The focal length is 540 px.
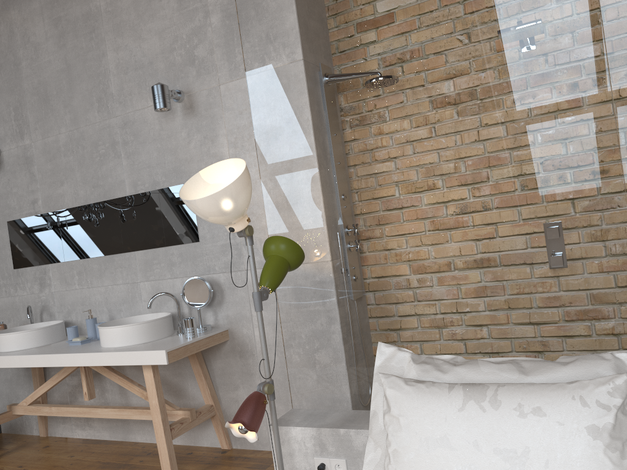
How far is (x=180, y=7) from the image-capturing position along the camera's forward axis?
337 centimetres

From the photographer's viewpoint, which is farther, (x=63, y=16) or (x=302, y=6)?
(x=63, y=16)

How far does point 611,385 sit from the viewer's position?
1.46 meters

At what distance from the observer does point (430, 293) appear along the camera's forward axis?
2.14 meters

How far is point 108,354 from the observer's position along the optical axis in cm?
304

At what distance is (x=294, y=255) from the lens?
7.18 feet

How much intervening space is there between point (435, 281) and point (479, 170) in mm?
459

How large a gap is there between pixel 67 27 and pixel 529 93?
3.28 m

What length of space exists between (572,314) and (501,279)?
264mm

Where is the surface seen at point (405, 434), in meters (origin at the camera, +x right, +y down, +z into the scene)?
(0.27, 0.59, 1.61)

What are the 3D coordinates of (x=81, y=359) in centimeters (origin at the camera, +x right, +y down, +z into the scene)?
(-135, 72, 314)

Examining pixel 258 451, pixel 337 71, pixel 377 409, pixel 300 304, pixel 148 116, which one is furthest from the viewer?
pixel 148 116

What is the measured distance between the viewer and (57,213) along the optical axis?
397cm

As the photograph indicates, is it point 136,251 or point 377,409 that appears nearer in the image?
point 377,409

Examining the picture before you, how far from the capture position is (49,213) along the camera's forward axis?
13.2 ft

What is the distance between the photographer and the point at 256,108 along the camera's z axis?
2435 millimetres

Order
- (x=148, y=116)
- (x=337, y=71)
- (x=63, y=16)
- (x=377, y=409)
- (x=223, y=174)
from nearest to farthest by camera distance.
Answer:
(x=377, y=409), (x=223, y=174), (x=337, y=71), (x=148, y=116), (x=63, y=16)

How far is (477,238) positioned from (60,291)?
10.5ft

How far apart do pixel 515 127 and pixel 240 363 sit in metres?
2.16

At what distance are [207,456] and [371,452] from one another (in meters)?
1.83

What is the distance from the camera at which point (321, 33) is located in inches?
89.4

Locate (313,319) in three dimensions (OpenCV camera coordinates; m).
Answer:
(0.00, 0.37, 2.38)

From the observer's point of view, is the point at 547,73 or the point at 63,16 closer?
the point at 547,73
